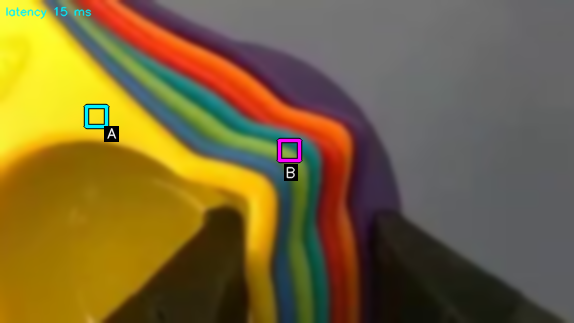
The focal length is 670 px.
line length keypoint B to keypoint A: 2.8cm
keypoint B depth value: 9.1cm
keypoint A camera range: 9.3cm
